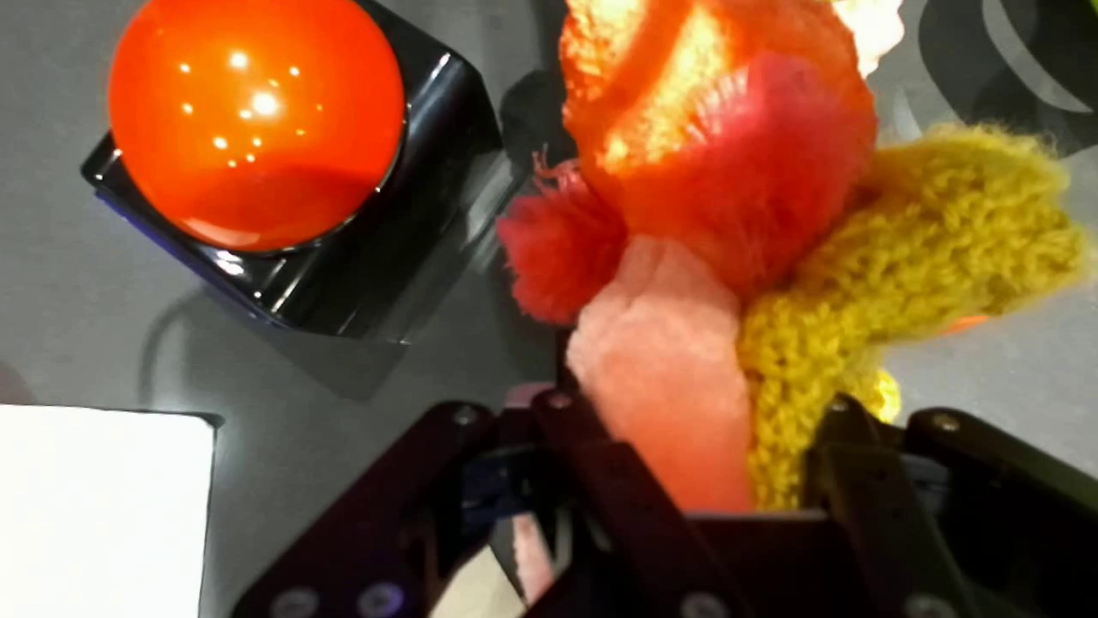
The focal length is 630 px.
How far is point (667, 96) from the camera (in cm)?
13.9
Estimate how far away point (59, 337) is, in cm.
28.8
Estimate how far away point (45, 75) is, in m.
0.30
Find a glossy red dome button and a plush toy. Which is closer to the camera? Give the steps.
Glossy red dome button: pixel (257, 121), depth ~ 17.9 cm
Plush toy: pixel (664, 370), depth ~ 13.0 cm
Comparison: 13.0 < 17.9
Closer to the camera: plush toy
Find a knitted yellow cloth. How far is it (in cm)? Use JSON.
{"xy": [891, 239], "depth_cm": 12.4}
